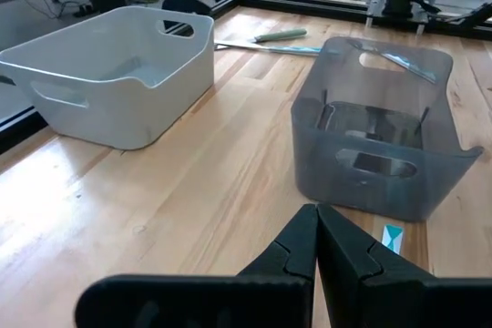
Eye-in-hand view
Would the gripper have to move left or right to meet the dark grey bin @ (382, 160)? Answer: I'd say right.
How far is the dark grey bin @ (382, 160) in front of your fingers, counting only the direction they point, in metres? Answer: About 0.103 metres along the axis.
